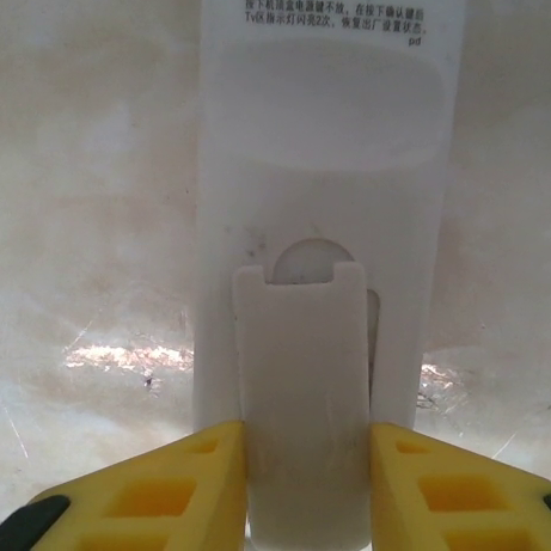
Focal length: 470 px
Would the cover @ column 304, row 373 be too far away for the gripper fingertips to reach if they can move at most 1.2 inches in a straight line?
nope
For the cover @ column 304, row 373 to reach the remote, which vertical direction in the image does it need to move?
up
